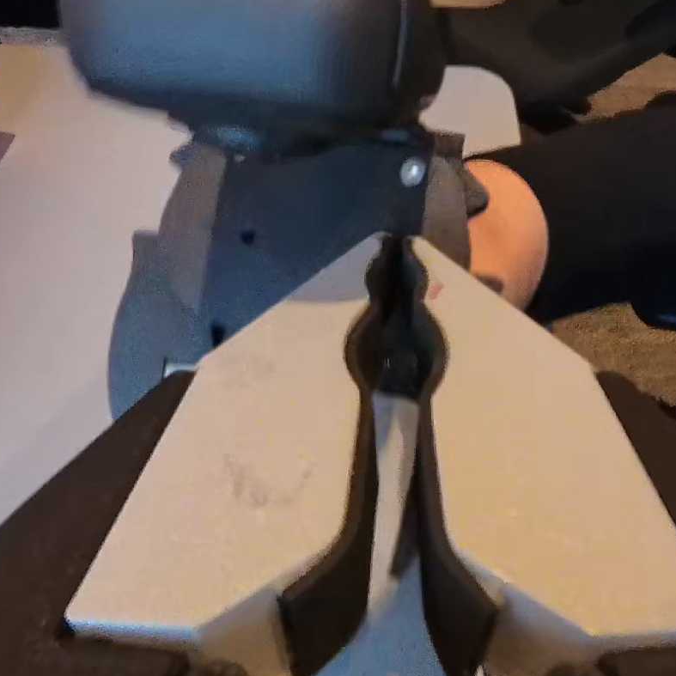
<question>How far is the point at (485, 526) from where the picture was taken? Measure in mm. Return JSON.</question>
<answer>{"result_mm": 74}</answer>
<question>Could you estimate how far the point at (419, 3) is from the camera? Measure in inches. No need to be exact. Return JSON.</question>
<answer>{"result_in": 3}</answer>
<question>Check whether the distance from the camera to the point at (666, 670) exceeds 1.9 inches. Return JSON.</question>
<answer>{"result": true}</answer>
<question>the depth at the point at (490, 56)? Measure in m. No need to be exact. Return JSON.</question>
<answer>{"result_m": 0.77}</answer>
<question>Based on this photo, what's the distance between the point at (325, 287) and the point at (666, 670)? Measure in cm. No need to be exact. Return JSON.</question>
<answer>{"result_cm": 7}</answer>
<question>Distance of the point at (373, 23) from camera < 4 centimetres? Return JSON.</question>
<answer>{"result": false}</answer>
